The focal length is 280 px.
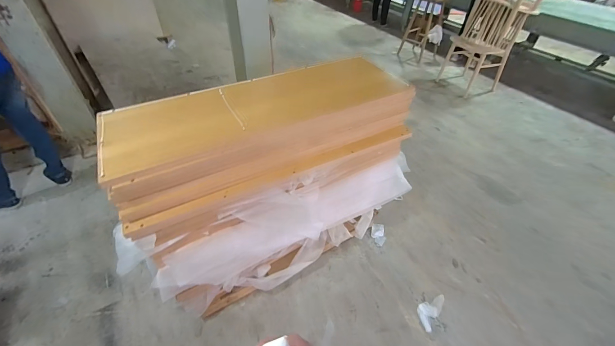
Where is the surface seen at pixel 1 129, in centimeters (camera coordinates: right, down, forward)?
(-193.9, -27.4, 176.2)

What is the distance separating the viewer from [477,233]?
172.4cm

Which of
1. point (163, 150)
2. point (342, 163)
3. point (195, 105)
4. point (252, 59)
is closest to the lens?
point (163, 150)

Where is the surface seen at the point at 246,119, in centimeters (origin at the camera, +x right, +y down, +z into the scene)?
(-22.3, -19.6, 101.3)

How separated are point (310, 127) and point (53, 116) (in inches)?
77.43

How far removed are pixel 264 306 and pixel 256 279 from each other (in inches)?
6.74

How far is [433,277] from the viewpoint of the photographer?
4.940ft

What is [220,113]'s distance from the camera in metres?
1.029

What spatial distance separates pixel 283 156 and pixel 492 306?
1.343 metres

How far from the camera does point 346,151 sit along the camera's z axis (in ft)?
3.927

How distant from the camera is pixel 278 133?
3.325 ft

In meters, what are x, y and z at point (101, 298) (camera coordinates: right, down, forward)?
(-1.015, 0.614, 1.371)

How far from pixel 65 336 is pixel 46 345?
0.067m

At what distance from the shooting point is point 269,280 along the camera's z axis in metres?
1.379

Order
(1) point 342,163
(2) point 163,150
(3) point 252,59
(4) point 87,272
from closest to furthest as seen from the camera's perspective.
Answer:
(2) point 163,150, (1) point 342,163, (4) point 87,272, (3) point 252,59

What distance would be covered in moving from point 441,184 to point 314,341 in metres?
1.376

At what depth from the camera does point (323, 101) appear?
1.217m

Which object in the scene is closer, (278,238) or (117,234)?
(117,234)

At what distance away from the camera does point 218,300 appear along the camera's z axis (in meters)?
1.298

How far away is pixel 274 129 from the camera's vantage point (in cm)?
100.4

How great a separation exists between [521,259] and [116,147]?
2.156m

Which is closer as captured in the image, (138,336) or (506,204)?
(138,336)
